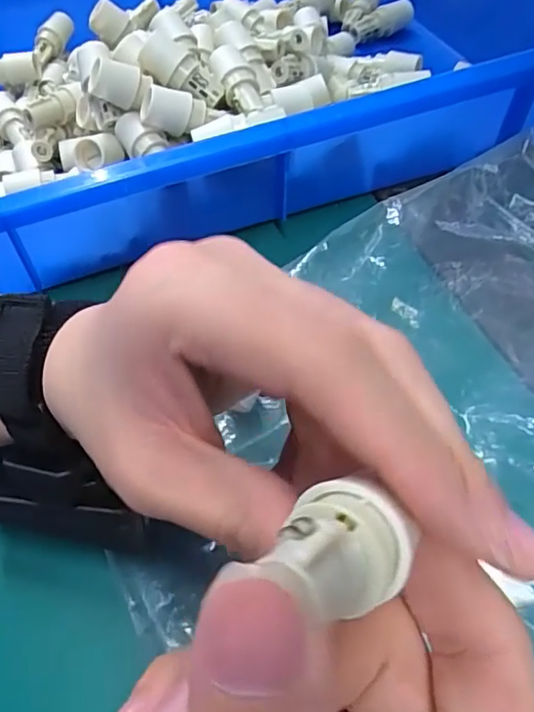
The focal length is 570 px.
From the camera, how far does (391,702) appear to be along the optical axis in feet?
0.429

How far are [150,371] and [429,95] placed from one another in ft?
0.794

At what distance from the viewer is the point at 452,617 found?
5.12 inches

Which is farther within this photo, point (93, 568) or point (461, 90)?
point (461, 90)

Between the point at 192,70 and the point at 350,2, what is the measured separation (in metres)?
0.246

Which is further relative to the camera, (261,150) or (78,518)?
(261,150)

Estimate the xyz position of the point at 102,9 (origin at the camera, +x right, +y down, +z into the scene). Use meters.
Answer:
(-0.122, -0.255, 0.386)

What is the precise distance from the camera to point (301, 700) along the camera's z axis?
0.265 feet

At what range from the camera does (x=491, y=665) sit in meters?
0.125

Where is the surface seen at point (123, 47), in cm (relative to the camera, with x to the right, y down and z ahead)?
(-8.2, -17.6, 30.2)

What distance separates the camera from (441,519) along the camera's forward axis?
109mm

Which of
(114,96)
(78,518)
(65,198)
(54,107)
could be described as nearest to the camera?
(78,518)

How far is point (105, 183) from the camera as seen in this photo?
0.262 meters

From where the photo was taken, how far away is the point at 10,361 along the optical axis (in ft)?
0.607

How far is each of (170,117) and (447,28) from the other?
0.309 meters

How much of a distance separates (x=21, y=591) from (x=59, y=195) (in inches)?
6.96

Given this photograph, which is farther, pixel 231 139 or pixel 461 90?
pixel 461 90

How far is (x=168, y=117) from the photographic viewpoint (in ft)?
0.955

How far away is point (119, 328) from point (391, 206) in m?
0.184

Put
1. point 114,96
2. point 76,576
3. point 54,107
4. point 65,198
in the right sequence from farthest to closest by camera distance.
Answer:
point 54,107 > point 114,96 > point 65,198 > point 76,576

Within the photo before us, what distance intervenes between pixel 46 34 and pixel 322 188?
0.263 m

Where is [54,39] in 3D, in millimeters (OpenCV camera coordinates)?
(-172, -256, 421)

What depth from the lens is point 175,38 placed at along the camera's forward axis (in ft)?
1.007
